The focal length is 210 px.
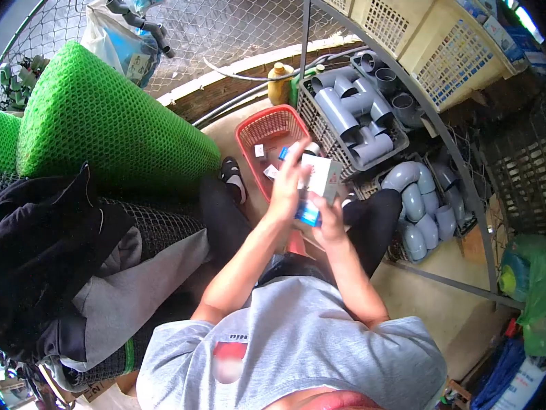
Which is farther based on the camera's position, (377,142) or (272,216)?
(377,142)

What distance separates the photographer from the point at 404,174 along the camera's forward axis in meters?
0.808

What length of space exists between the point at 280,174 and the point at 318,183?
0.071m

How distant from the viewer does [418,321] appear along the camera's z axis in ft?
0.923

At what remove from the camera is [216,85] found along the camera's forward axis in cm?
106.3

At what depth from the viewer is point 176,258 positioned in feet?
1.534

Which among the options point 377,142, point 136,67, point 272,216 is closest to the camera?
point 272,216

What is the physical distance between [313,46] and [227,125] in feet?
2.461

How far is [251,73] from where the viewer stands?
41.84 inches

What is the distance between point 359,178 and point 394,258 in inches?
17.80

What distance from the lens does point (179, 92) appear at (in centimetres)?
101.5

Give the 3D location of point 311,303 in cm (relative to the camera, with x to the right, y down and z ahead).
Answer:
(8.1, 20.1, 39.8)

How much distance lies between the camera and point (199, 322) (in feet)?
0.964

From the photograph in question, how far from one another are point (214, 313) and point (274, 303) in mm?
113

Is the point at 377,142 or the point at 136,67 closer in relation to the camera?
the point at 136,67

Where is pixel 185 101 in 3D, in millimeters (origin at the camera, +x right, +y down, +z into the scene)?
(-516, -619, 1073)

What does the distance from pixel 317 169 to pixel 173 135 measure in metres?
0.620

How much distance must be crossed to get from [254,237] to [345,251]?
178 mm

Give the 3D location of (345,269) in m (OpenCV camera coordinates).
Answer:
(0.146, 0.129, 0.396)

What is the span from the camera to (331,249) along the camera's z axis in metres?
0.399

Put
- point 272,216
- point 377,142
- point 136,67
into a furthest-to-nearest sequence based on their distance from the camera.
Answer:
point 377,142
point 136,67
point 272,216

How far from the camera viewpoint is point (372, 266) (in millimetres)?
1026
